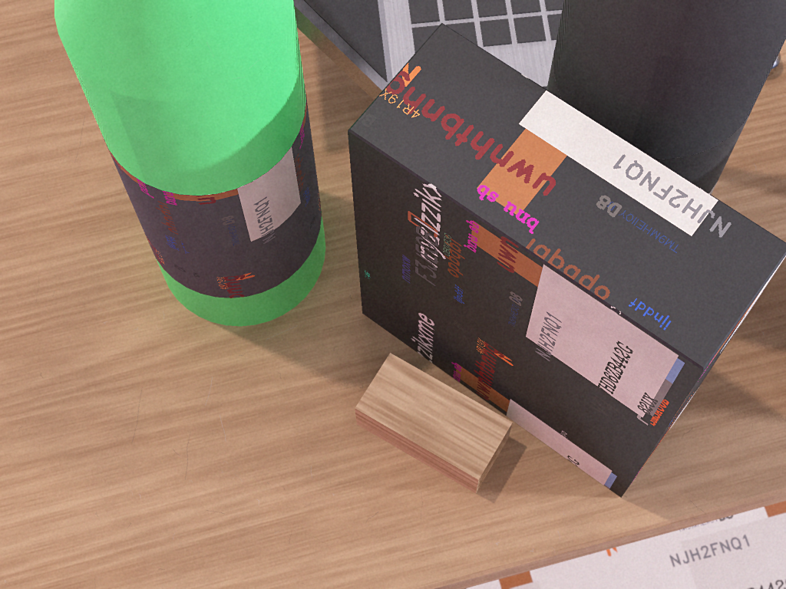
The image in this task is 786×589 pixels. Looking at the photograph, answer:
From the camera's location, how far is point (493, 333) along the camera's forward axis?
594 millimetres

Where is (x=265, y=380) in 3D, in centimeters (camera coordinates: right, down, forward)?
(-6.5, 4.4, 68.9)

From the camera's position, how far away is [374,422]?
658mm

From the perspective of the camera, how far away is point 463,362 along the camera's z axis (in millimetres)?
656

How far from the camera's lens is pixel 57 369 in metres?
0.692

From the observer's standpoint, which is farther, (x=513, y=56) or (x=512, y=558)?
(x=513, y=56)

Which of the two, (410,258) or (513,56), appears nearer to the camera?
(410,258)

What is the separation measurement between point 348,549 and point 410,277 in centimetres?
14.4

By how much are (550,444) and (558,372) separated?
99 mm

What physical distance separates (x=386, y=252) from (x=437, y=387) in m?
0.089

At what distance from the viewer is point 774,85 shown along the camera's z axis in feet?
2.462

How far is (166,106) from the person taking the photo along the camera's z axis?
488mm

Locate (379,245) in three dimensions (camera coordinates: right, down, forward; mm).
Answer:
(-6, -22, 599)

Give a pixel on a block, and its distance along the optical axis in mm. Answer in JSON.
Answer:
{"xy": [433, 422], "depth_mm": 651}

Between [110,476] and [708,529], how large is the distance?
0.932m

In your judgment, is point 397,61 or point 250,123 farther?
point 397,61

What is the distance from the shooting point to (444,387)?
65.8cm

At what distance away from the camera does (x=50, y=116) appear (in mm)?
747
